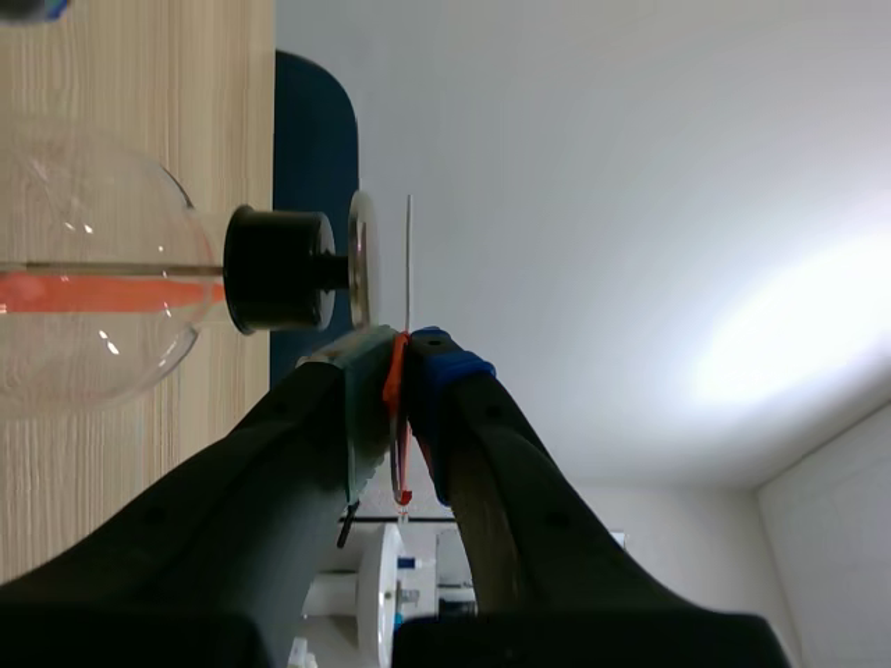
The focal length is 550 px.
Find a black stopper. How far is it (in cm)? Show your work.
Location: (283, 270)
Endpoints: (223, 269), (348, 269)
Size in the image = 348 − 223 = 125 px
True size ≈ 3.4 cm
Distance from the camera = focal length × true size / size in the image = 550 × 3.4 / 125 = 15.0 cm
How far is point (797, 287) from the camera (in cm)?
143.9
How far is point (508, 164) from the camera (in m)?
1.159
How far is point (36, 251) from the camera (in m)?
0.139
